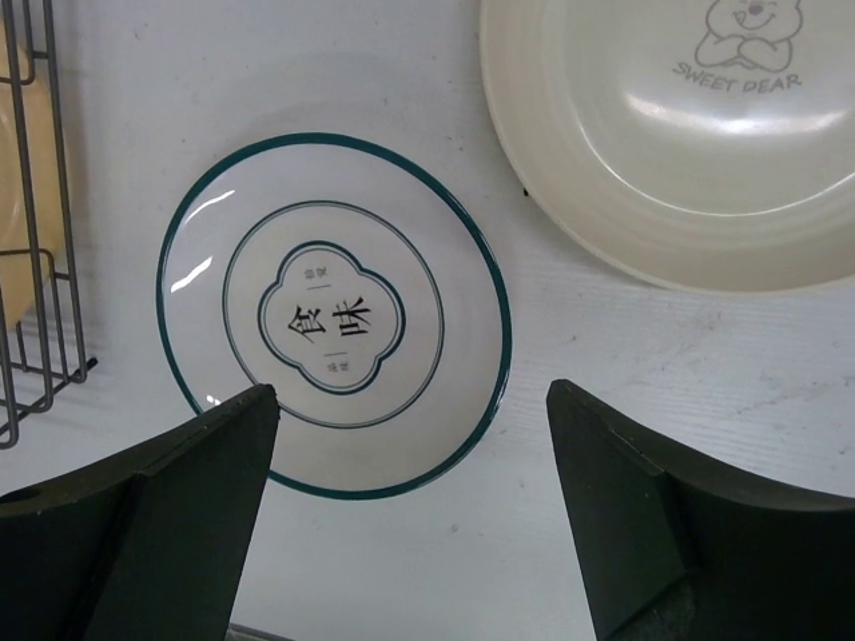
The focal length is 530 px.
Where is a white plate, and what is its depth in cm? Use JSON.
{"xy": [327, 274], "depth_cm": 26.4}
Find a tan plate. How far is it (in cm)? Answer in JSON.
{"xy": [46, 179], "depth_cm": 27.3}
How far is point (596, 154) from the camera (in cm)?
22.7
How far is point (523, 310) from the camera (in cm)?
25.4
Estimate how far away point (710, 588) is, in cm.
6.4
